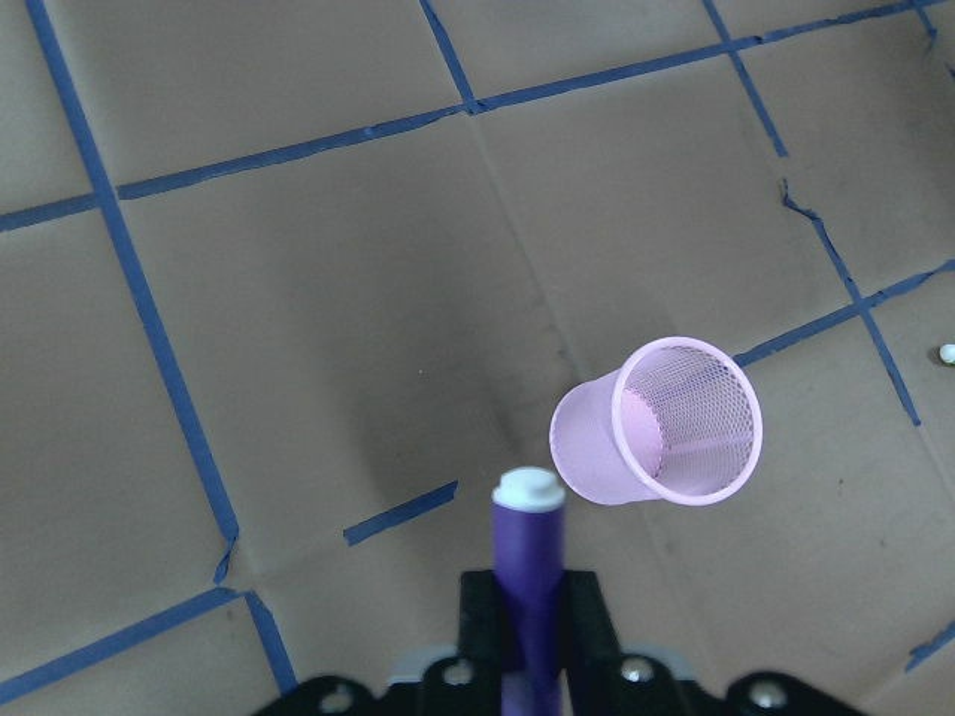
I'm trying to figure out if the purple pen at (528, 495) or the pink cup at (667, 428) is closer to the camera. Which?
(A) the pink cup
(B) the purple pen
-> B
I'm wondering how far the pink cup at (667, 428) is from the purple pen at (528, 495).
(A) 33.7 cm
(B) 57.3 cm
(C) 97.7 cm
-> A
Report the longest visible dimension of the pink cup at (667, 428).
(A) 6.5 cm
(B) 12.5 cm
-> B
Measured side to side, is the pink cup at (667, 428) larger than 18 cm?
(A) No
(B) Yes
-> A
